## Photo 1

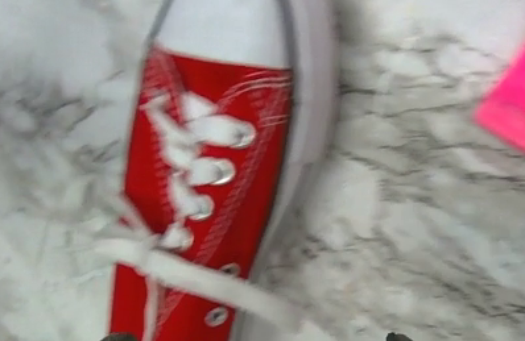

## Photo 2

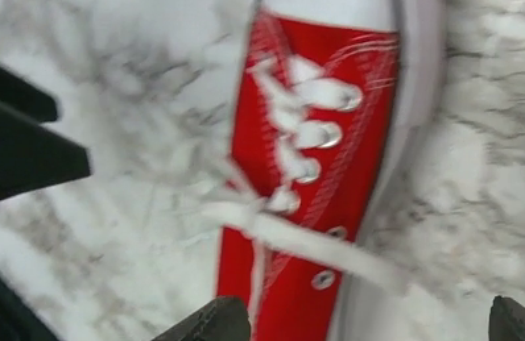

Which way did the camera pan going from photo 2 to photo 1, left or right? right
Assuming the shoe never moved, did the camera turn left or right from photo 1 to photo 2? left
